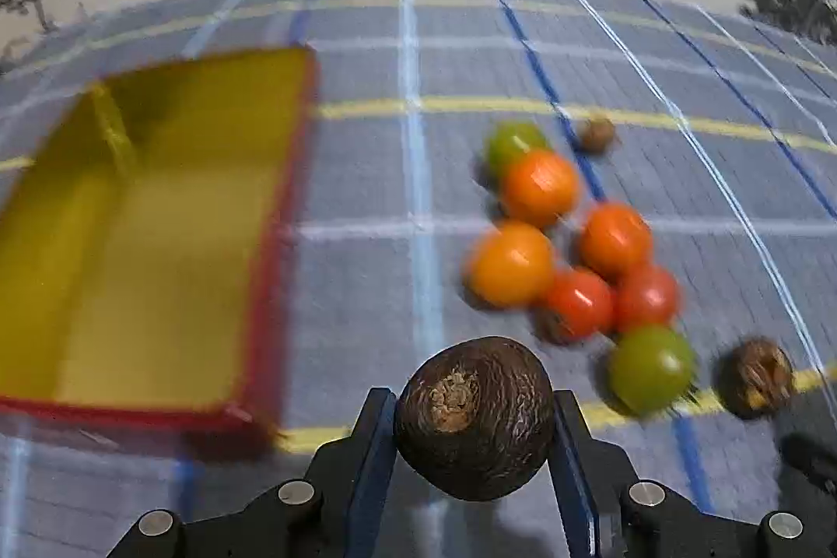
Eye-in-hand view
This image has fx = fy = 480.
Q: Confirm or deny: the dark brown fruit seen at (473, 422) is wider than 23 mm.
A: yes
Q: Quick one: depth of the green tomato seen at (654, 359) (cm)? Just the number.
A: 17.0
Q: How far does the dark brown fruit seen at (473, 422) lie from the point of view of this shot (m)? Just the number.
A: 0.101
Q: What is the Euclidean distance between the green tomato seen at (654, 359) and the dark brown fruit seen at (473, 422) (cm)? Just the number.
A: 9.8
